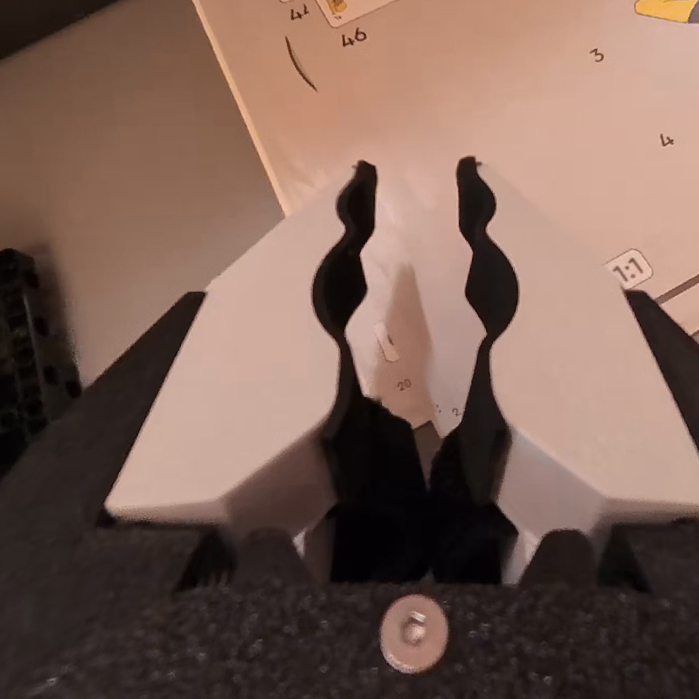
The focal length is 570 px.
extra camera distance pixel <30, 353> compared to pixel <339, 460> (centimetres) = 11.0
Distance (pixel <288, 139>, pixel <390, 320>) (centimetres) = 7.4
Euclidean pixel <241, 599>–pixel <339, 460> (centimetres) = 2.0
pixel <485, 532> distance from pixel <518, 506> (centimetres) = 9.0
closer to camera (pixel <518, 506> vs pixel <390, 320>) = pixel <518, 506>
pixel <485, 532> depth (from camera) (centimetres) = 16.0
